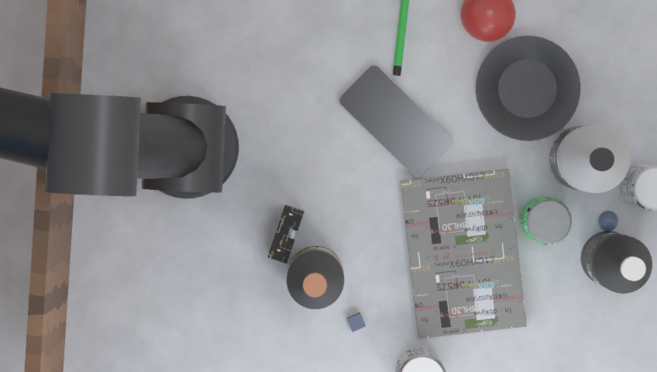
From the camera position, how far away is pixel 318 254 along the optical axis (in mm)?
3364

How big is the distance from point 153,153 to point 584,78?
27.85 inches

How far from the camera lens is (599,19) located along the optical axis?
11.656 ft

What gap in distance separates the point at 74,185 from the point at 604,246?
763 mm

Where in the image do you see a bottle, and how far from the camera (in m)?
(617, 261), 3.319 m

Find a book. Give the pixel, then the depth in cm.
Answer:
(463,253), 353.3 cm

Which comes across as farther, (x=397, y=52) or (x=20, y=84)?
(x=20, y=84)

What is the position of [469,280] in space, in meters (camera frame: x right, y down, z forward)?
(0.193, 0.130, 3.533)

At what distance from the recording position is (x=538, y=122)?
354.6 centimetres

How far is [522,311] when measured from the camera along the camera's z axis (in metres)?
3.53

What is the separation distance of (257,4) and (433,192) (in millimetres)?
356

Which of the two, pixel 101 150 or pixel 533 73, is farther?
pixel 533 73

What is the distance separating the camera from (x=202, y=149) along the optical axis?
11.110ft

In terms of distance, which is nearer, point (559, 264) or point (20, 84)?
point (559, 264)

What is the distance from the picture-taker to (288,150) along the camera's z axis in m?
3.56

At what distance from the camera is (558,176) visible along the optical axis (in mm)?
3446

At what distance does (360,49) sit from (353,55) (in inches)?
0.51

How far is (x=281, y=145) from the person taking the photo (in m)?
3.56

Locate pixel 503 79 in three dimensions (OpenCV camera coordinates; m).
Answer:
(0.242, -0.147, 3.550)
